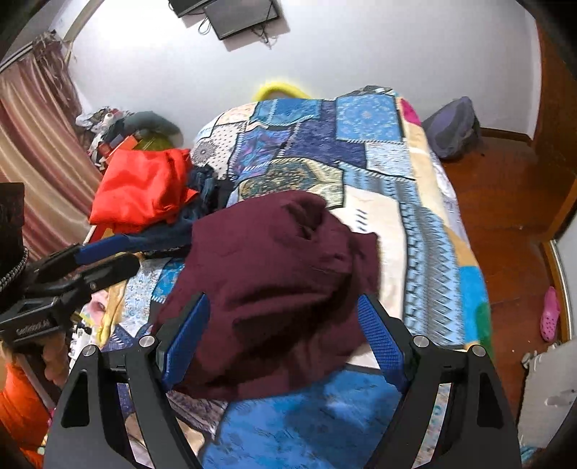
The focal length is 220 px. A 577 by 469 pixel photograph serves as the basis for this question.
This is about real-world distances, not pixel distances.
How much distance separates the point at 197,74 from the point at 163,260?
134.4cm

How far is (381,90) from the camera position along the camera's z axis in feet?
1.854

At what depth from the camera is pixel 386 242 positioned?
268 mm

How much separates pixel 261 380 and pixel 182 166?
0.456 meters

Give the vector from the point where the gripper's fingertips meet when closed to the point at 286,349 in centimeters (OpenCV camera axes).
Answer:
(0.4, 6.6, 6.1)

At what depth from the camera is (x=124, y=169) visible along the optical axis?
15.85 inches

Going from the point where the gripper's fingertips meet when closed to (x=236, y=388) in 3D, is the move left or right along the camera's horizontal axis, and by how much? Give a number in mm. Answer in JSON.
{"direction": "left", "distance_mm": 46}

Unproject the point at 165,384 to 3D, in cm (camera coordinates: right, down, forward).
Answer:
(-4.1, 5.2, 5.9)

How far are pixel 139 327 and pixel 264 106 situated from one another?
80.4 cm

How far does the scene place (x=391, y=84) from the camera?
39.98 inches

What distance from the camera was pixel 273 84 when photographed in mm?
1173

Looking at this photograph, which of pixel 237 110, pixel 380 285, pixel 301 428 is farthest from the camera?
pixel 237 110

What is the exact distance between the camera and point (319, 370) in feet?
0.571

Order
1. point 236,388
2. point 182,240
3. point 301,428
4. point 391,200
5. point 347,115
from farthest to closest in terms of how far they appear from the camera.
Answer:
point 347,115 > point 182,240 > point 391,200 > point 236,388 > point 301,428

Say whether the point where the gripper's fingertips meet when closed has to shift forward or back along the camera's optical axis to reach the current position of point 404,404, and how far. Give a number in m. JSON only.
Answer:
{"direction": "back", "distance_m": 0.084}

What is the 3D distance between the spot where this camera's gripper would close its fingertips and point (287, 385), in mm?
112

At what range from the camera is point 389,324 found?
0.082 meters

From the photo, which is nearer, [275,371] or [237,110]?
[275,371]

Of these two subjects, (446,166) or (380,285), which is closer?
(380,285)

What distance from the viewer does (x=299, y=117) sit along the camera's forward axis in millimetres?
617

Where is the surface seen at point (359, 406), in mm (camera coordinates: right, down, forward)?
(75, 161, 159)

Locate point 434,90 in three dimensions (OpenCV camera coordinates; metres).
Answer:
(0.991, -0.959, 0.936)

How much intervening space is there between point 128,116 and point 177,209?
60.94 inches

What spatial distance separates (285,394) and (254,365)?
4.3cm

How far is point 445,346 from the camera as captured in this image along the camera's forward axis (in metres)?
0.178

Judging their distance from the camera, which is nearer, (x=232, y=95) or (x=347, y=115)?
(x=347, y=115)

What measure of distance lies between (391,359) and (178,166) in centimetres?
51.6
